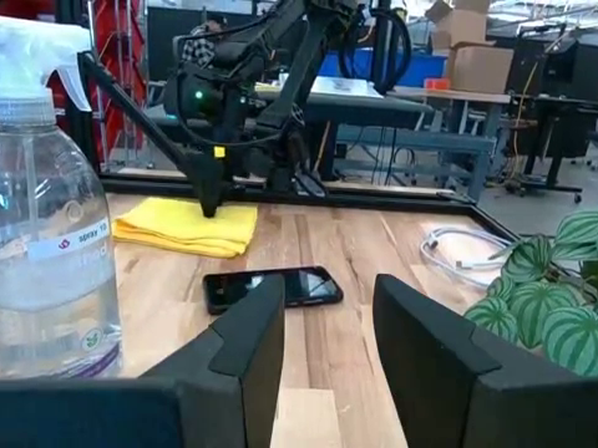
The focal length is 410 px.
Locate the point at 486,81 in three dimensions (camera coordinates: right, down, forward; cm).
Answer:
(157.4, -119.8, 340.2)

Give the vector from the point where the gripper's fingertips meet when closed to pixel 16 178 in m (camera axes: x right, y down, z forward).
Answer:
(-0.179, -0.046, 0.129)

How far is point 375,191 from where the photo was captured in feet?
2.900

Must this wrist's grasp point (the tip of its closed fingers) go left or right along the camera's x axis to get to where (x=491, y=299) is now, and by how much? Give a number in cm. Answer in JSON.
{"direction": "right", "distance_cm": 16.5}

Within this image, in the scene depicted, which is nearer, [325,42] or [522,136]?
[325,42]

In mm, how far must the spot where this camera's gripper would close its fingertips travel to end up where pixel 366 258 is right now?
457

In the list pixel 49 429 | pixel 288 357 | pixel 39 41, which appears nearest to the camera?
pixel 49 429

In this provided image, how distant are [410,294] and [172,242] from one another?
0.498 m

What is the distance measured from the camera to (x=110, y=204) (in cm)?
71.6

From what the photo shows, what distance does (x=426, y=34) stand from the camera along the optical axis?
3.501 meters

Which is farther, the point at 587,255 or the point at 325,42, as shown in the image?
the point at 325,42

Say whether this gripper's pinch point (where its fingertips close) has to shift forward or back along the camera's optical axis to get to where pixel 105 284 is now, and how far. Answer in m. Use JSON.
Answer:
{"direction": "forward", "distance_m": 0.182}

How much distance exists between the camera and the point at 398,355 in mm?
87

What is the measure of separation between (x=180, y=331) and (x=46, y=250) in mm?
158

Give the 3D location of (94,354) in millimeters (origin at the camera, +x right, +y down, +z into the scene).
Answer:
(-151, 96, 293)

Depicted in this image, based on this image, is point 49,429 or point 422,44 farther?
point 422,44

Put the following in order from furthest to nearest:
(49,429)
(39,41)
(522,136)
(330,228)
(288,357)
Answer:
(522,136)
(330,228)
(288,357)
(39,41)
(49,429)

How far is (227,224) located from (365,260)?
217 millimetres

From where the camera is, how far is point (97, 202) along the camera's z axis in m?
0.278

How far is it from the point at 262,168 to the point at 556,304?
1.701ft

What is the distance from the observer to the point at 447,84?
11.462 feet

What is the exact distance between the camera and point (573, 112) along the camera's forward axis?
163.01 inches

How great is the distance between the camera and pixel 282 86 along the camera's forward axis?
2.323 feet

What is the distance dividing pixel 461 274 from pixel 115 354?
0.429m

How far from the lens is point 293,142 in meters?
0.739

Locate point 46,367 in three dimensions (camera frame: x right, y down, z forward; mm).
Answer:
(-173, 99, 272)

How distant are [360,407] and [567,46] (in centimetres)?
483.1
